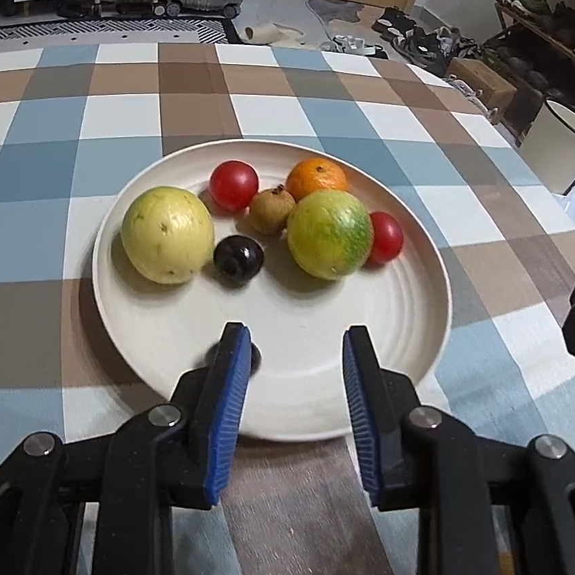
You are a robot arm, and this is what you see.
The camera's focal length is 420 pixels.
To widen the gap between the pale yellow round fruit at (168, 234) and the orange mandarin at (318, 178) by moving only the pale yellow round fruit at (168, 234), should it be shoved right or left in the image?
Left
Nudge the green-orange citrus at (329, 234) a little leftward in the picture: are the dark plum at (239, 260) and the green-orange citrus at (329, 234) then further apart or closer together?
Closer together
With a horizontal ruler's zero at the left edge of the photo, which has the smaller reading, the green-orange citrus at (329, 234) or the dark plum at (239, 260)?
The dark plum
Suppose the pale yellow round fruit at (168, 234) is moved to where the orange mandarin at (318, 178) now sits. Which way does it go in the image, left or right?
Right
